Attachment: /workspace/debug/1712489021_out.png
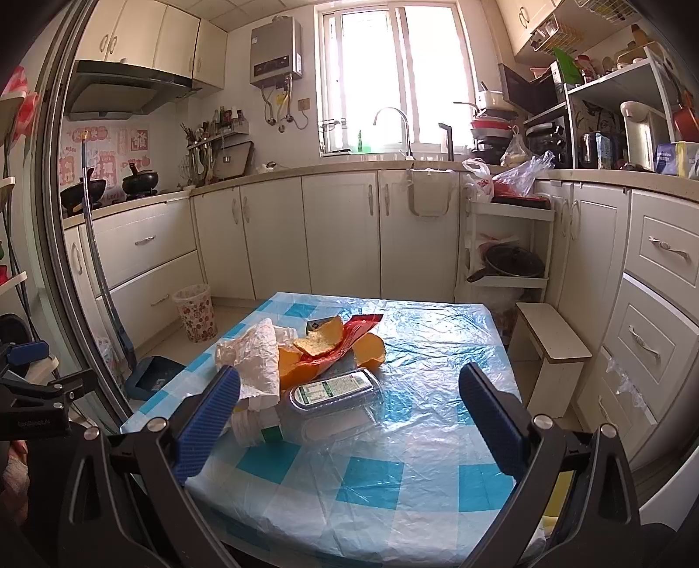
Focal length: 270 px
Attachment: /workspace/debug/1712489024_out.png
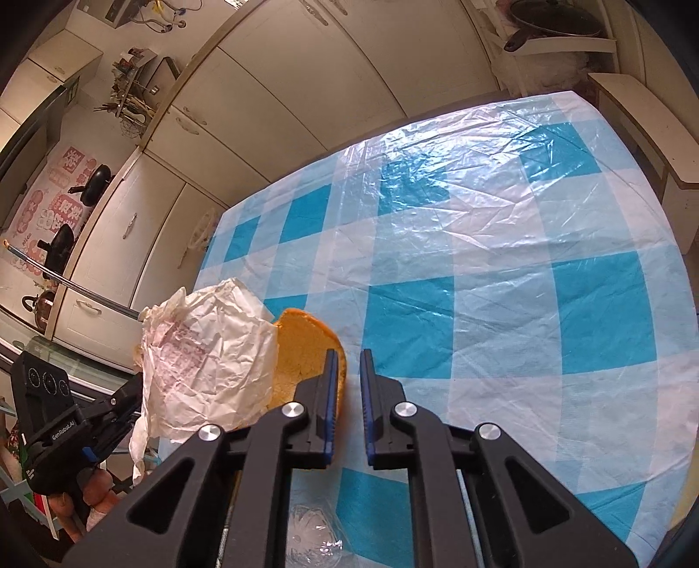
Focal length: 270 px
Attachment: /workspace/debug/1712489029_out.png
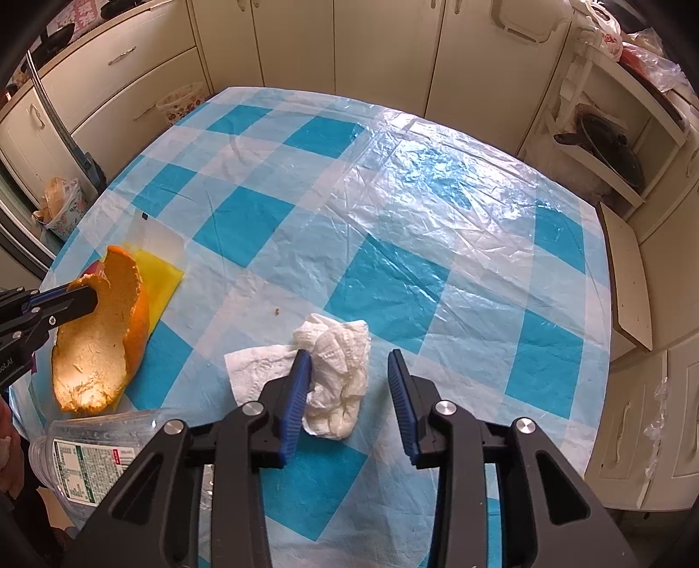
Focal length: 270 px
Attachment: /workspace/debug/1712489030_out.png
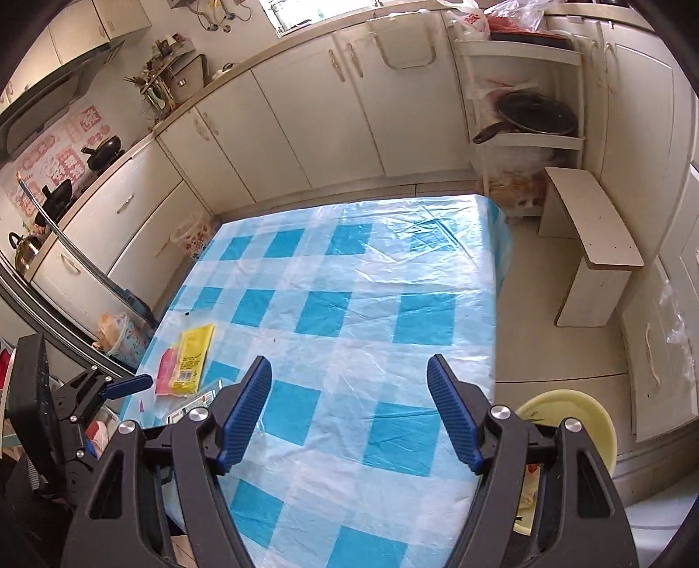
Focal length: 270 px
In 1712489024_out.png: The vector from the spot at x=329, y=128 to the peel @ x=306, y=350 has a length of 40.1 inches.
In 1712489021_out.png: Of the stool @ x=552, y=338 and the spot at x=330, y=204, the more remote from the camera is the spot at x=330, y=204.
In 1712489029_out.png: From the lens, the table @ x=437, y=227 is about 6.5 inches away.
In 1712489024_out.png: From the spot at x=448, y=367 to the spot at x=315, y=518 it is 4.9 inches.
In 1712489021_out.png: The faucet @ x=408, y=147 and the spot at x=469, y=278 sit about 37.5 inches from each other.
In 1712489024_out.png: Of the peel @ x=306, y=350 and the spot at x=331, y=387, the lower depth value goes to the spot at x=331, y=387.
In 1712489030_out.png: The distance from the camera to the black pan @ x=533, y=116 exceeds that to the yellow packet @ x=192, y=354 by 8.6 inches.
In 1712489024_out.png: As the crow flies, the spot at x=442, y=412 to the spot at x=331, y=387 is 2.4 inches.
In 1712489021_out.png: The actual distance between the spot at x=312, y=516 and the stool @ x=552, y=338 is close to 32.0 inches.
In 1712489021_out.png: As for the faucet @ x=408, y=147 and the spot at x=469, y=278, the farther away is the faucet @ x=408, y=147.
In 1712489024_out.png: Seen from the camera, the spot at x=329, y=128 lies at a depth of 35.7 inches.
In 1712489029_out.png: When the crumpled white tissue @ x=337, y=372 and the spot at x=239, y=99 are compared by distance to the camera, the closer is the crumpled white tissue @ x=337, y=372.
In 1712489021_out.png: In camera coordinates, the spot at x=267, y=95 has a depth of 58.1 inches.
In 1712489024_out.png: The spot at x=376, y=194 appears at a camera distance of 8.0 inches.
